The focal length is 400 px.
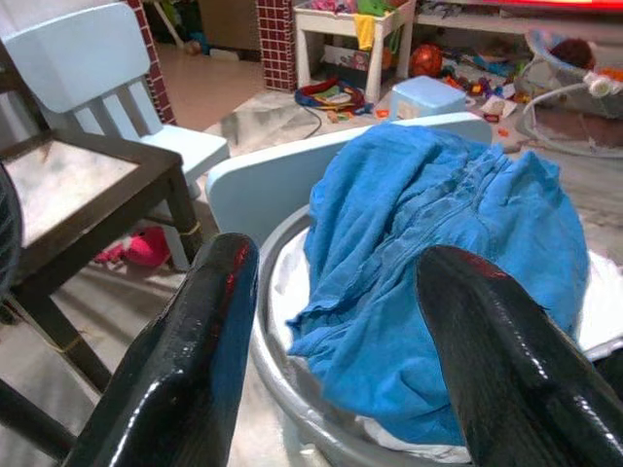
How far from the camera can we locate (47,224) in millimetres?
706

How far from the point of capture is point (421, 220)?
0.304 metres

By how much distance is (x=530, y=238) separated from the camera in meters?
0.311

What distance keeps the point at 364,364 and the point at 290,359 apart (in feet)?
0.250

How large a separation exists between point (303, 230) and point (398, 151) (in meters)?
0.139

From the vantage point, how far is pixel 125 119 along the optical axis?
114.9 cm

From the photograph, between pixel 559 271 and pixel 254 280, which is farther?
pixel 559 271

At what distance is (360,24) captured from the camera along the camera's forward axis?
5.702 feet

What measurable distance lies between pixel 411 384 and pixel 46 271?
24.66 inches

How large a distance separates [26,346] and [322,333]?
104.7 centimetres

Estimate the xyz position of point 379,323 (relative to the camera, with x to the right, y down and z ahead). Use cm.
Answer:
(4.7, 6.5, 28.7)

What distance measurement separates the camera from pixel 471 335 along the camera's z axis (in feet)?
0.244

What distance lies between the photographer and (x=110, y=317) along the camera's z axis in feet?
3.519

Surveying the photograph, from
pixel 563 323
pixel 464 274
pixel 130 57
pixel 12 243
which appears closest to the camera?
pixel 464 274

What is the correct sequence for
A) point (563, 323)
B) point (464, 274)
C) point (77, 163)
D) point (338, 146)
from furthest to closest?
point (77, 163) → point (338, 146) → point (563, 323) → point (464, 274)

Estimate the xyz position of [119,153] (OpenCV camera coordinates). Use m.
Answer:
(-0.434, -0.181, 0.877)

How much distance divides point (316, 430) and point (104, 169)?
0.760 metres

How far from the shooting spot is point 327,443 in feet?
0.919

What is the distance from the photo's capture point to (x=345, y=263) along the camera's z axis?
0.315m

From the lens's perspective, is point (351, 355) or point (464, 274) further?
point (351, 355)

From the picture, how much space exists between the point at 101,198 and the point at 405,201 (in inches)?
25.54

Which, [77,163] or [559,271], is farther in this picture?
[77,163]

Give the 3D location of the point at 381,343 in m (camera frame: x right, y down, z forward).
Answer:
(0.048, 0.078, 0.284)
